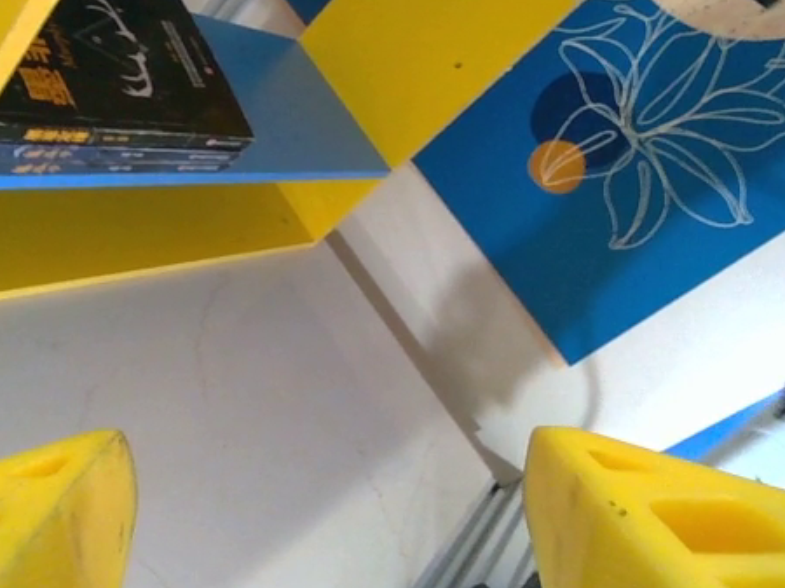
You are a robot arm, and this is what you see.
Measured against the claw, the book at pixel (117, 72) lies left.
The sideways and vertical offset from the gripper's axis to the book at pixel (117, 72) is 13 centimeters left and 4 centimeters down.
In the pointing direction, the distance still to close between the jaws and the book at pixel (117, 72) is 35 centimeters.
